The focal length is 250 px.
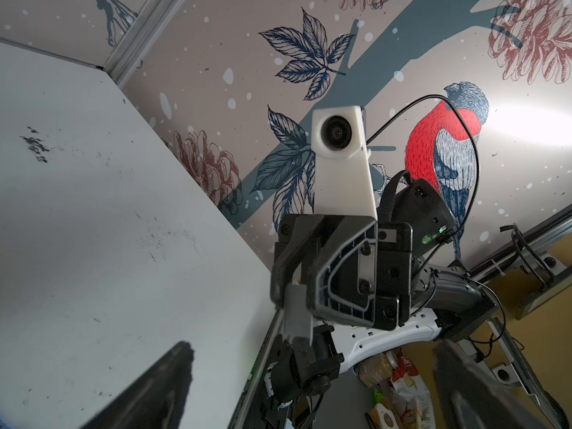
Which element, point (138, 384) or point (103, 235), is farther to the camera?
point (103, 235)

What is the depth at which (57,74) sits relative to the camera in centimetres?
54.8

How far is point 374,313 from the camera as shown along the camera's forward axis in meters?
0.156

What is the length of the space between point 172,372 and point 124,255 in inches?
15.74

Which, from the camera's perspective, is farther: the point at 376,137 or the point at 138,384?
the point at 376,137

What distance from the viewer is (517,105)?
1.640 feet

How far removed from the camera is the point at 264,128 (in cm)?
65.8

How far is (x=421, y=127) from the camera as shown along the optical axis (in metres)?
0.557

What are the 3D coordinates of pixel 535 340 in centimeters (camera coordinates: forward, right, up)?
(66.3, 72.4, -34.3)

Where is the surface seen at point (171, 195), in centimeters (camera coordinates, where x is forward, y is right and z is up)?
(59.0, -25.2, 4.0)

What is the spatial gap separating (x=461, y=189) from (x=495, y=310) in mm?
327

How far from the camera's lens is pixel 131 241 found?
0.449 metres

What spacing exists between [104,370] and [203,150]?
529 mm

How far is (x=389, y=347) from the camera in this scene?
0.417 meters

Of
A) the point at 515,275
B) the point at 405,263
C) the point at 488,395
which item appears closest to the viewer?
the point at 488,395

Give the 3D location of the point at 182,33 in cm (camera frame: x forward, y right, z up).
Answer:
(65.9, -25.8, 43.0)

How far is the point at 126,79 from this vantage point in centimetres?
73.5

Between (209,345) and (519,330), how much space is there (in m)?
0.846

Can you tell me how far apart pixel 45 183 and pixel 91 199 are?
0.055 m

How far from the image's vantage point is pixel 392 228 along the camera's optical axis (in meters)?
0.175

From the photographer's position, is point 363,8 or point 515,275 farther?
point 515,275

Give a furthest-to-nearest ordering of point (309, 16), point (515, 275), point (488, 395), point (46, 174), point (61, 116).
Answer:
point (515, 275), point (309, 16), point (61, 116), point (46, 174), point (488, 395)

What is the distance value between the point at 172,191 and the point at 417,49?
61.9 cm
